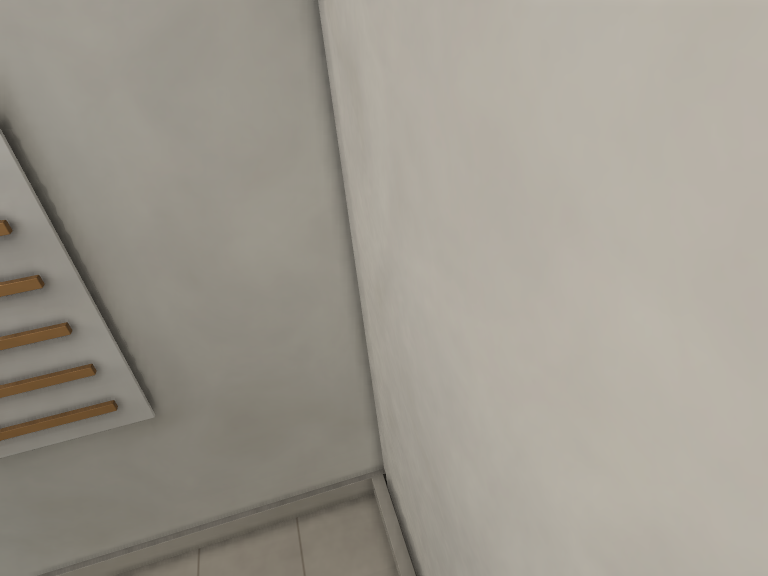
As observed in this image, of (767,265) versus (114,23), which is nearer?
(767,265)

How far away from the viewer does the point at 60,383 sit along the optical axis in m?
1.046

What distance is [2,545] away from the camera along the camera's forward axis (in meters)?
1.297

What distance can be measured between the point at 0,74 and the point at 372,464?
1.369 meters

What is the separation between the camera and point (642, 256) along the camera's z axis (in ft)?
0.697

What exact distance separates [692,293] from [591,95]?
0.101 meters

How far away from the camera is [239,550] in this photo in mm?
1500

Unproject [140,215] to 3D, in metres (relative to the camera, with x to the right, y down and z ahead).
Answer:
(-0.486, -0.145, 0.935)

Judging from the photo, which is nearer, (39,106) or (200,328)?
(39,106)

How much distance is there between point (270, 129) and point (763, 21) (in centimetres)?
87.7

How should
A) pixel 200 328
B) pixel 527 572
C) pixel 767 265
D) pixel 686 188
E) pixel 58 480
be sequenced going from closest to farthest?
pixel 767 265 < pixel 686 188 < pixel 527 572 < pixel 200 328 < pixel 58 480

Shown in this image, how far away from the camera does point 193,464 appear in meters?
1.338

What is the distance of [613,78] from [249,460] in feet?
4.673

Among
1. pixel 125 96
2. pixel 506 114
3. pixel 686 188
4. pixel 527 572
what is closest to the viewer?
pixel 686 188

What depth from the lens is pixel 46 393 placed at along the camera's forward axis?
1.049 m

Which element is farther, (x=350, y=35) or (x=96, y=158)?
(x=96, y=158)

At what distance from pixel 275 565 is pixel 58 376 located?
0.879 meters

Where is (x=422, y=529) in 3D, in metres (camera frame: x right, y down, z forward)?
(0.087, 0.547, 1.062)

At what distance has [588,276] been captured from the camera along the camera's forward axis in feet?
0.834

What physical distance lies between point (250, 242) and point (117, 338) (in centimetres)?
37.9

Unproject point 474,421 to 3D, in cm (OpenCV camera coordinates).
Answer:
(9.8, 14.5, 50.8)

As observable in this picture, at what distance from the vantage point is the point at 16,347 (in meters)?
0.973

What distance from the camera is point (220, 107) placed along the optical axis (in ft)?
2.863
